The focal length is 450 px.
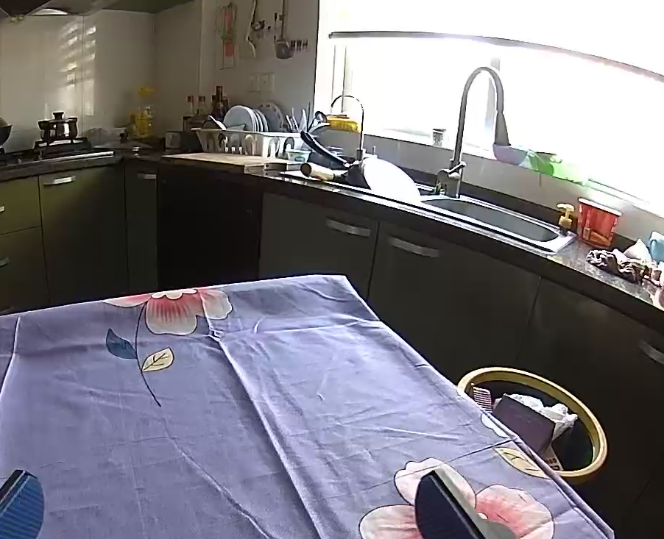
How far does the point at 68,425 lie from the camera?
323mm

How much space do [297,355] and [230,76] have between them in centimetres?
191.0

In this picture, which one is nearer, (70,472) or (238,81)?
(70,472)

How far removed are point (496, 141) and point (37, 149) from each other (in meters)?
1.809

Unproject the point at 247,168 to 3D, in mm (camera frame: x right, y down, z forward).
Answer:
(-237, -304, 1307)

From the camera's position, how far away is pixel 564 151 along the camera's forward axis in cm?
131.8

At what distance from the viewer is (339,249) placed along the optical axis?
116.4 cm

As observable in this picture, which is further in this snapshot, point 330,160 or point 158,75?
point 158,75

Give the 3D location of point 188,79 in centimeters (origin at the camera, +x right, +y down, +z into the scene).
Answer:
(-67.6, -100.3, 211.1)

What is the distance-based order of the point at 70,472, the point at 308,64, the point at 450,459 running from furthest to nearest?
the point at 308,64 → the point at 450,459 → the point at 70,472

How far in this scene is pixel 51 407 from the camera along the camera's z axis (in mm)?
338

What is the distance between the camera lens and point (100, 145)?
193.1cm

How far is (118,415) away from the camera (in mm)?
349

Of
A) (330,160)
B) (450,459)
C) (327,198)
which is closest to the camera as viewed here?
(450,459)

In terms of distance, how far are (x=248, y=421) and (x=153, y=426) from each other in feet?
0.276

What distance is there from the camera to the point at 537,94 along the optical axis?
134.2 centimetres

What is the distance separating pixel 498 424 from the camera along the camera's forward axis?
42.6cm

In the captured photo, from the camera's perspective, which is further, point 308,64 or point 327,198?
point 308,64

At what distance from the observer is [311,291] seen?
641mm

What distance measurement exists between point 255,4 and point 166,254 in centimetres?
126.6

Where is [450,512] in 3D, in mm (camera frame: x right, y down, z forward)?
(29, 52, 89)

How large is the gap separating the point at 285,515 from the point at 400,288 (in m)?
0.815

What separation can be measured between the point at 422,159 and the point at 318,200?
0.578 meters
